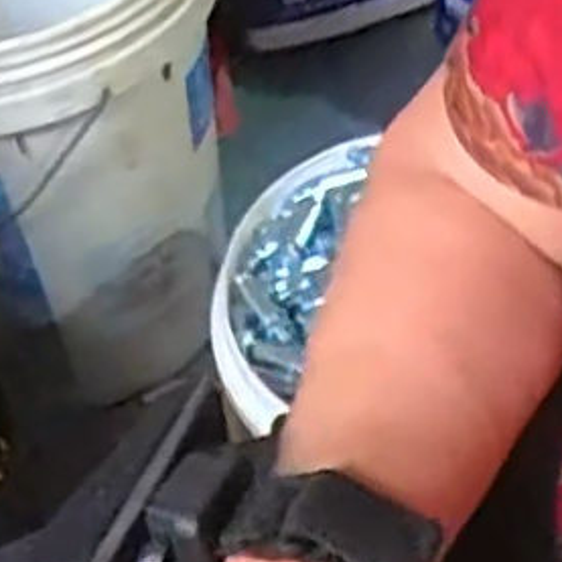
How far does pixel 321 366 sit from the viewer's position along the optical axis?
0.324 meters

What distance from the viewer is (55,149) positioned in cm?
74.2

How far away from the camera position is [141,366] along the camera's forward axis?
962mm

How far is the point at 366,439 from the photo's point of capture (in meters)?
0.292

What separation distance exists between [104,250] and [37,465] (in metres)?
0.162

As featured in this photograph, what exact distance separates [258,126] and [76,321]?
0.369 meters

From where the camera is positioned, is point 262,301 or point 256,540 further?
point 262,301

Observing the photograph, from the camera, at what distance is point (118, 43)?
71.1 centimetres

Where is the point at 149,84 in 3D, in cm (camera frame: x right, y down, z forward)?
(-8.5, -12.5, 75.3)

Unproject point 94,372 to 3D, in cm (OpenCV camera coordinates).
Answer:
(-15.4, 7.5, 94.5)

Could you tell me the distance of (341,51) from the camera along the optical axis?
1221mm

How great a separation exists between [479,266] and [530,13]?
71 mm

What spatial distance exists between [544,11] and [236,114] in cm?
91.0

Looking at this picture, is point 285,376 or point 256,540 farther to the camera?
point 285,376

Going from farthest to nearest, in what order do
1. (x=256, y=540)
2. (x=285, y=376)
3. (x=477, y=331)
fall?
1. (x=285, y=376)
2. (x=477, y=331)
3. (x=256, y=540)

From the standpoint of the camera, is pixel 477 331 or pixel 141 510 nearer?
pixel 141 510

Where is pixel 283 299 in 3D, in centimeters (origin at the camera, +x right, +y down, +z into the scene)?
(0.1, 1.2, 72.6)

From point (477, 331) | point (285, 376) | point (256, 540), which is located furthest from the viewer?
point (285, 376)

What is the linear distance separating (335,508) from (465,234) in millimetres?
110

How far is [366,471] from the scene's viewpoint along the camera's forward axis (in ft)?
0.926

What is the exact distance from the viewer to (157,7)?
71.7 cm

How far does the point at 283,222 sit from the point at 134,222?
0.139 m

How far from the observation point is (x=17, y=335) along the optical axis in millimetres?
889
